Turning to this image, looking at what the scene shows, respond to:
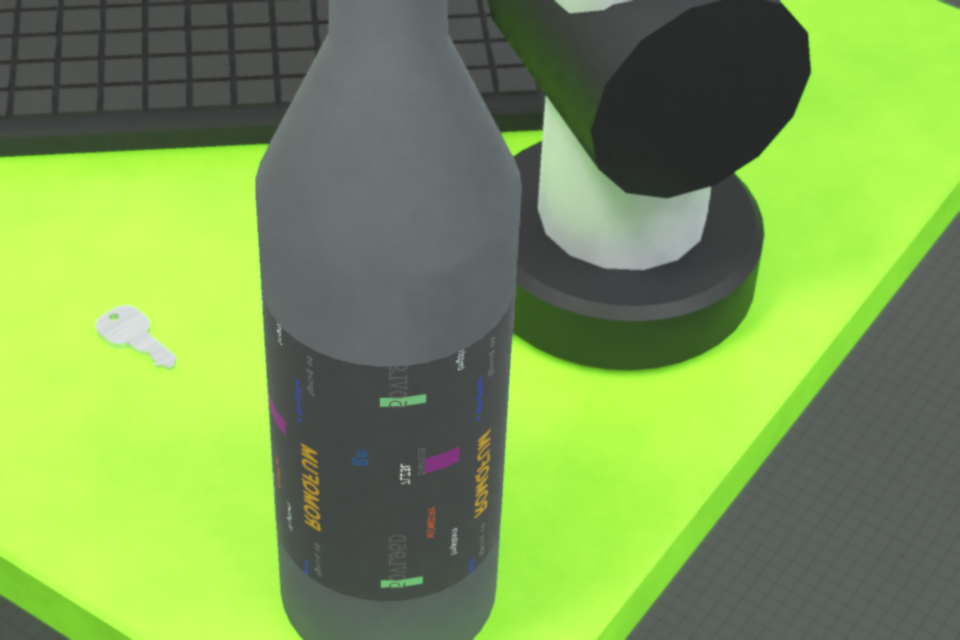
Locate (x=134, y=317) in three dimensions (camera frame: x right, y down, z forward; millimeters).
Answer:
(-136, -1, 785)

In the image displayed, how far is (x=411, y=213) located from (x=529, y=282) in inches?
9.02

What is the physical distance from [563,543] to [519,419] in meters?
0.061

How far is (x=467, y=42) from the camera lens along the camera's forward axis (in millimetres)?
897

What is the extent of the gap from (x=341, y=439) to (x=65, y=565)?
159 mm

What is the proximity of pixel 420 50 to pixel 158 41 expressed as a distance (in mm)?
393

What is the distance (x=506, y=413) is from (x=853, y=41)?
38.3cm

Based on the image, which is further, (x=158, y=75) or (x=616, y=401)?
(x=158, y=75)

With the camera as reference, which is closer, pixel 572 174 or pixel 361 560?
pixel 361 560

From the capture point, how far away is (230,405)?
2.485ft

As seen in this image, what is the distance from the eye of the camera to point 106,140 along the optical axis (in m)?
0.852

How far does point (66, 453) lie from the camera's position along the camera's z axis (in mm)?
738

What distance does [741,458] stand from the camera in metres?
0.752

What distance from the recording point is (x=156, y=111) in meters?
0.856

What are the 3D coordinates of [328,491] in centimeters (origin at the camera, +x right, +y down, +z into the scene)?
(-4.7, 5.3, 61.3)

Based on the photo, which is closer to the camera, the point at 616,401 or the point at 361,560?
the point at 361,560

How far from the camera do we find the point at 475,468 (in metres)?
0.617

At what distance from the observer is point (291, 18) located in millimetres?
902

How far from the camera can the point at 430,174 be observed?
1.753ft

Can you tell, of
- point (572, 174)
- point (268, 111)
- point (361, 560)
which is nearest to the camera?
point (361, 560)

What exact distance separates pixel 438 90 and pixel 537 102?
1.132 ft

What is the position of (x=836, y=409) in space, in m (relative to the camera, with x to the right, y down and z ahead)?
(0.351, 0.088, 1.963)

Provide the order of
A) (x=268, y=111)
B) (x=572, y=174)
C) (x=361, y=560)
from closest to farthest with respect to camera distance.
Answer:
(x=361, y=560) < (x=572, y=174) < (x=268, y=111)
